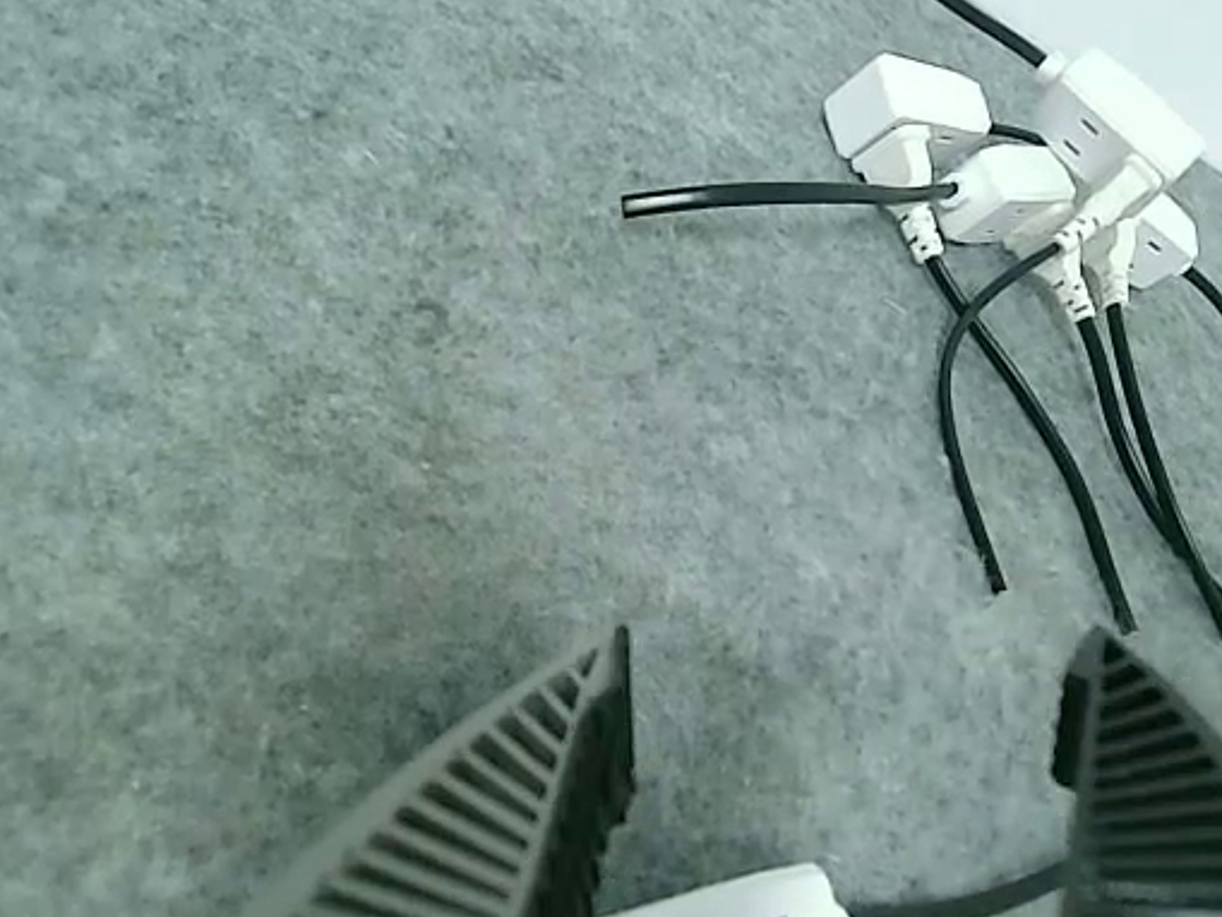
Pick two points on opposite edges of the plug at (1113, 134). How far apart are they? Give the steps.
True span ≈ 5.6 cm
Edges: (1041, 65), (1166, 184)
Span in pixels = √((1166 - 1041)² + (184 - 65)²) = 173 px
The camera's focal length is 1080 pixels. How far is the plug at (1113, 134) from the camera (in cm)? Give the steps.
Depth = focal length × true span / span in pixels = 1080 × 5.6 / 173 = 35.0 cm
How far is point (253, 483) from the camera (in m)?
0.185
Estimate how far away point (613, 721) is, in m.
0.115
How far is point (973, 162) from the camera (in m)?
0.342
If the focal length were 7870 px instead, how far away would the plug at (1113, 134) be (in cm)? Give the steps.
Depth = focal length × true span / span in pixels = 7870 × 5.6 / 173 = 254.8 cm
